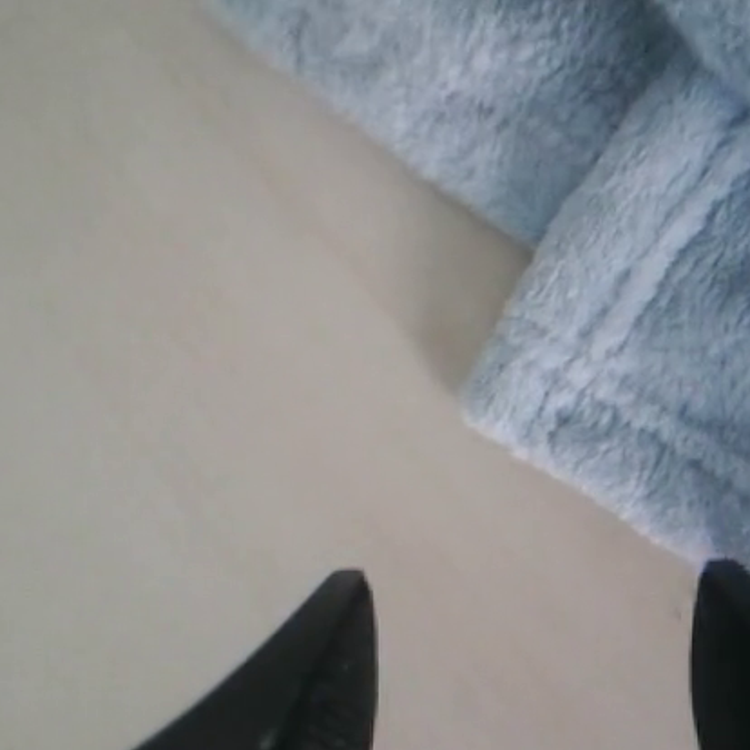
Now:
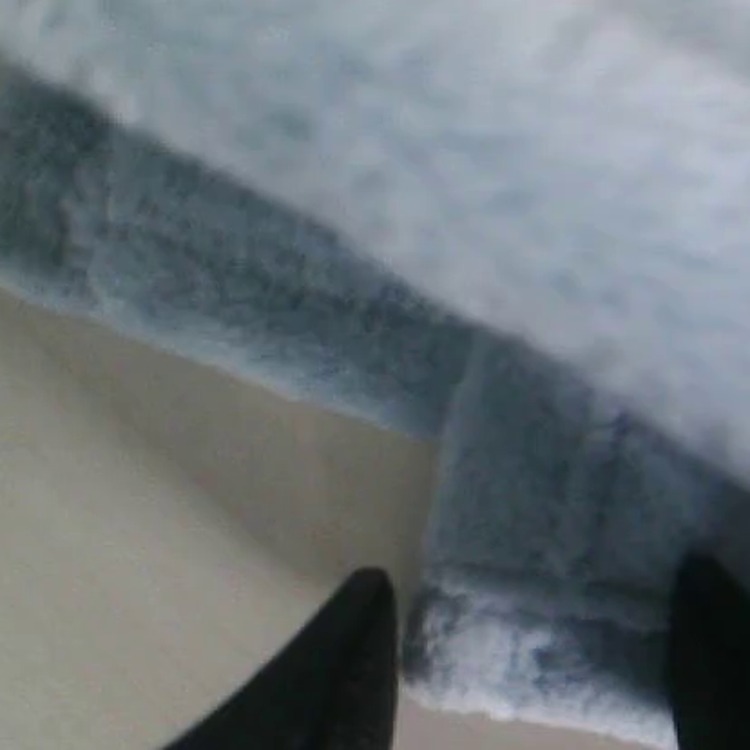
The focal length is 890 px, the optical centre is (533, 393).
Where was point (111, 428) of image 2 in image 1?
[286, 205]
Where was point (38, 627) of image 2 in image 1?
[220, 353]
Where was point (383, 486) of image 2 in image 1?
[496, 265]
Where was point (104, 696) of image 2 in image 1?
[269, 408]
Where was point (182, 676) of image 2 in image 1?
[330, 398]
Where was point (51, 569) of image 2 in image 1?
[233, 310]
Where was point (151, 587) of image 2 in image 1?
[310, 329]
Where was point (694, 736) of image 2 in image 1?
on the gripper
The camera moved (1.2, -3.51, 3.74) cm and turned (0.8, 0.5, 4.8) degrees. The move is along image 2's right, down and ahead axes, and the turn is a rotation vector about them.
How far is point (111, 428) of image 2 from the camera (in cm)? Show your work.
In image 1: (286, 205)
Lens distortion: small
Corrected for the turn = (286, 205) rotated by (-0.8, -0.5, -4.8) degrees = (264, 239)
Shift in y = 239 - 428 = -189 px
Pixels from centre = 239 - 393 = -154 px
Depth = (focal length * move down - pixels from centre * move ahead) / shift = (890 * (-3.51) - (-154) * 3.74) / (-189) = (-3123.9 - (-575.96)) / (-189) = -2547.94 / (-189) = 13.5 cm
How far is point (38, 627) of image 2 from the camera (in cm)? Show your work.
In image 1: (220, 353)
Lens distortion: small
Corrected for the turn = (220, 353) rotated by (-0.8, -0.5, -4.8) degrees = (210, 392)
Shift in y = 392 - 627 = -235 px
Pixels from centre = 392 - 393 = -1 px
Depth = (focal length * move down - pixels from centre * move ahead) / shift = (890 * (-3.51) - (-1) * 3.74) / (-235) = (-3123.9 - (-3.74)) / (-235) = -3120.16 / (-235) = 13.3 cm
